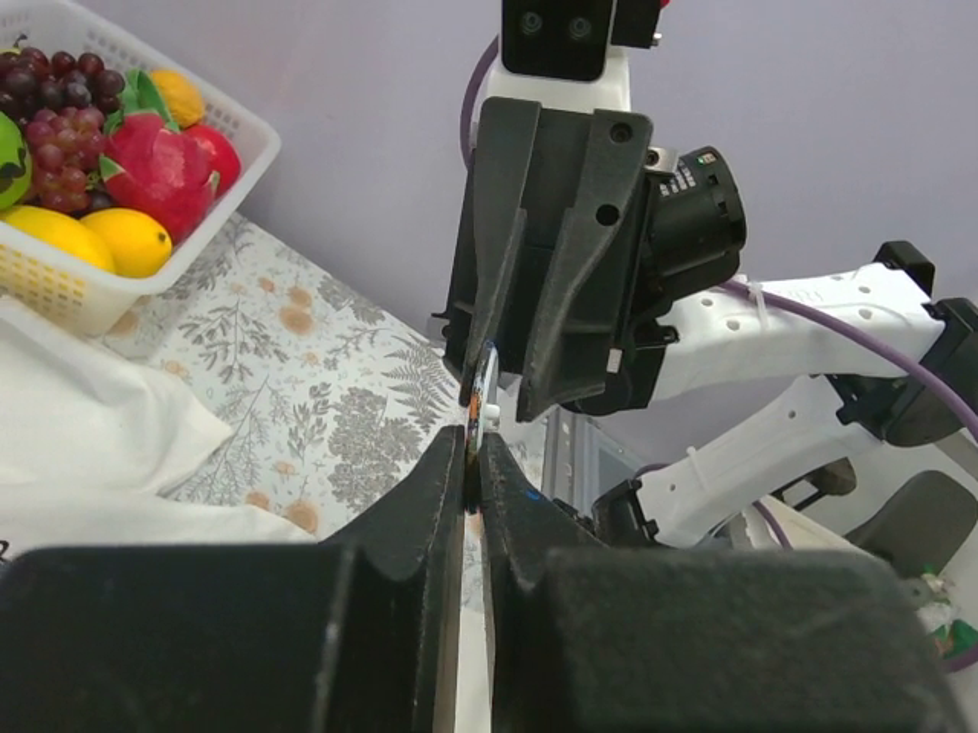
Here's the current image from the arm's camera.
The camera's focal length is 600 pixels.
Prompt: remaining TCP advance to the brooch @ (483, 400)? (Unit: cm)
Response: About 0.7 centimeters along the axis.

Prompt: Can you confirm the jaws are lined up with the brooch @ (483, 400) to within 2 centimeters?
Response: Yes.

